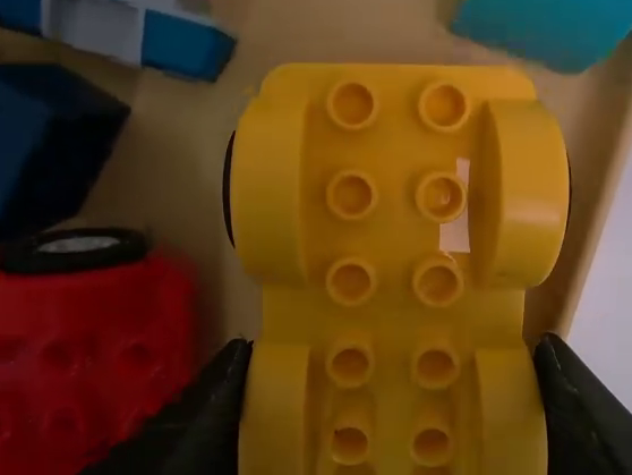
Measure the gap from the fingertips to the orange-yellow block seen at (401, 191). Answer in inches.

about 1.6 inches

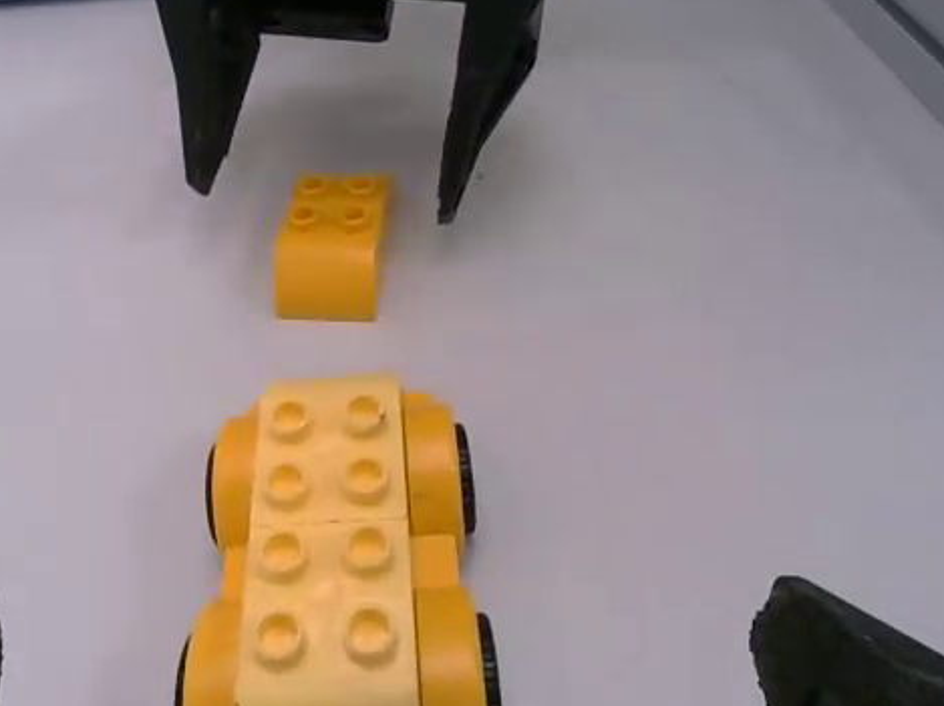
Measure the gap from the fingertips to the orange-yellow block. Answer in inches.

about 6.5 inches

